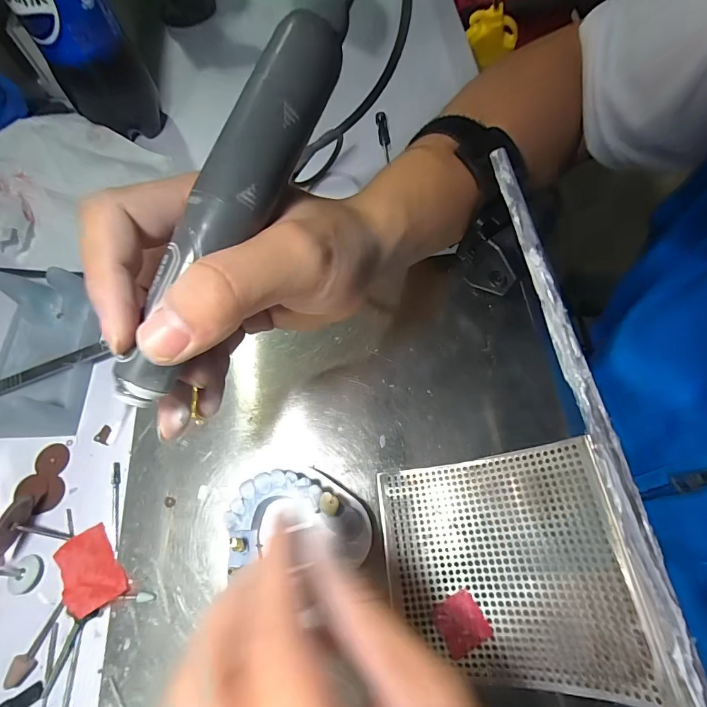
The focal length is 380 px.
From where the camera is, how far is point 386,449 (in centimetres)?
22.7

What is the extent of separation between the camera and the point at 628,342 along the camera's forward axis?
0.238 meters

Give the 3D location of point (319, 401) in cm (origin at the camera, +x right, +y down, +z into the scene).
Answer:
(-2.1, 3.1, 24.1)

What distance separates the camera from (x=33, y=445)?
9.31 inches

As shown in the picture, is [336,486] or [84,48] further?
[84,48]

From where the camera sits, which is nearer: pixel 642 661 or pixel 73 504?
pixel 642 661

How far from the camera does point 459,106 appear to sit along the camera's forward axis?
0.780 ft

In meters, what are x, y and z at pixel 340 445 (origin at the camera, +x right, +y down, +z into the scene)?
(-0.008, 0.057, 0.230)

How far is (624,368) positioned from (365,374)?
159 millimetres

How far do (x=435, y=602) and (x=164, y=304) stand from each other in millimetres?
184

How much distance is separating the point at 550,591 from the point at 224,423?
192 mm

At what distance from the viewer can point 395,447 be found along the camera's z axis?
8.94 inches

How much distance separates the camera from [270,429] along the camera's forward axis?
0.774 ft

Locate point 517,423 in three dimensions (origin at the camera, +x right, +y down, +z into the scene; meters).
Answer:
(0.098, 0.043, 0.228)

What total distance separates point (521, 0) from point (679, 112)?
0.759m

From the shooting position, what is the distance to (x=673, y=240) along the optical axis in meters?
0.251

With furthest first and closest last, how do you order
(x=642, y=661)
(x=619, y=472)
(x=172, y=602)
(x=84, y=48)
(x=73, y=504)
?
(x=84, y=48) → (x=73, y=504) → (x=172, y=602) → (x=642, y=661) → (x=619, y=472)

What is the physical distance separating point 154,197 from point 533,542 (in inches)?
8.48

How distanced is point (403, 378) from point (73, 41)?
333 millimetres

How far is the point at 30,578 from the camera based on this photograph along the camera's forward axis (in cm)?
20.3

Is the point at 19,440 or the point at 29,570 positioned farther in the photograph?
the point at 19,440

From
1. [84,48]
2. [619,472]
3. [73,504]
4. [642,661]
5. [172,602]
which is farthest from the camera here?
[84,48]

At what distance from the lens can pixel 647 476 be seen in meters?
0.238
